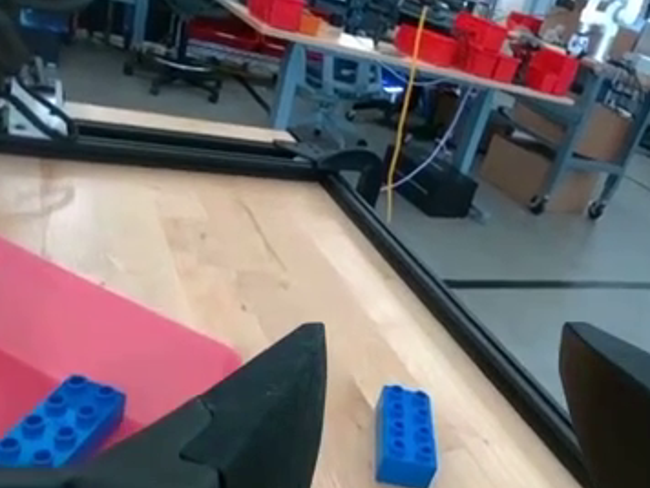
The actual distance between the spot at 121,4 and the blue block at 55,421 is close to 4.33 m.
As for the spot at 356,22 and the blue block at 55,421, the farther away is the spot at 356,22.
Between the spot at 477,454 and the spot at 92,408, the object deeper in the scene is the spot at 477,454.
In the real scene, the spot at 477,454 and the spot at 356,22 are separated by 2.55 m, point to point.
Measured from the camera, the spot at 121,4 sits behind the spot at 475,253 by 1.23 m.
